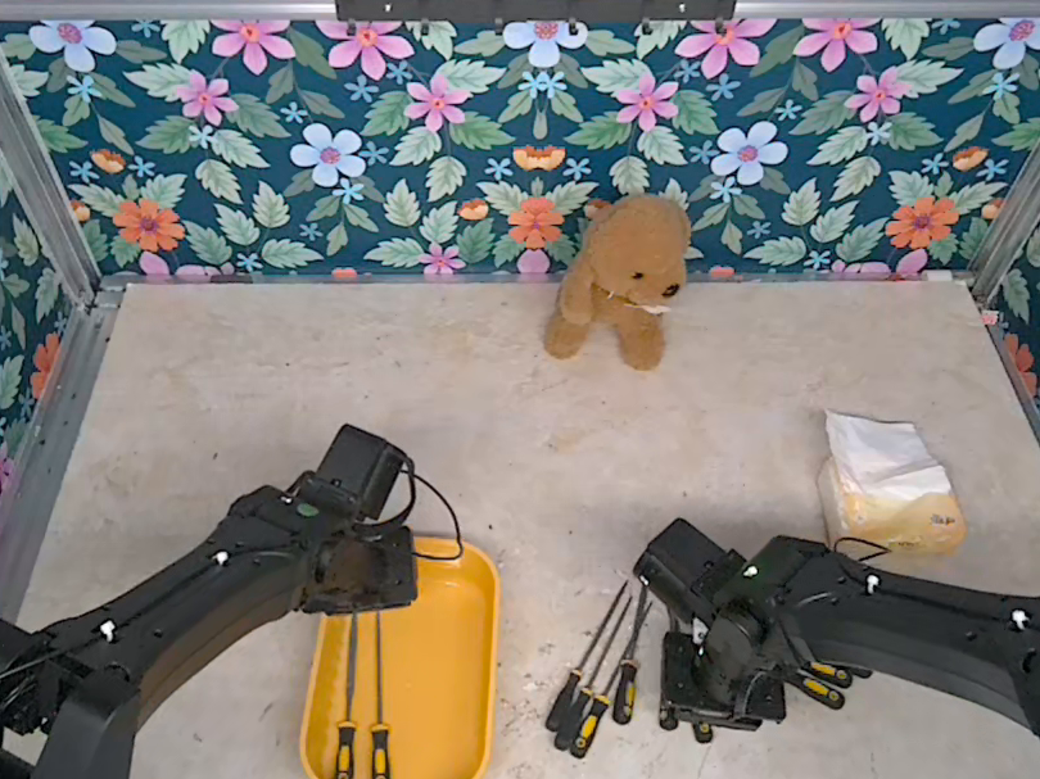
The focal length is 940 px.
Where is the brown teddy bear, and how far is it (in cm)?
(627, 273), 101.8 cm
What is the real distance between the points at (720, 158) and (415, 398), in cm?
46.5
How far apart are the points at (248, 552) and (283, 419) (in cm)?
51.4
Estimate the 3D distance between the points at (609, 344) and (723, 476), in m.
0.217
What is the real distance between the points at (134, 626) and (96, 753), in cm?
7.9
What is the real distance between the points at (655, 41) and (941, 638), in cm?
70.1
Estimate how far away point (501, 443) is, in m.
1.077
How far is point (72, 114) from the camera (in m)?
1.074
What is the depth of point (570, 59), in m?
1.029
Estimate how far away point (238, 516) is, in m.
0.634
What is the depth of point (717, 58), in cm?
102.8
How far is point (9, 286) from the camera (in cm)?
111.6
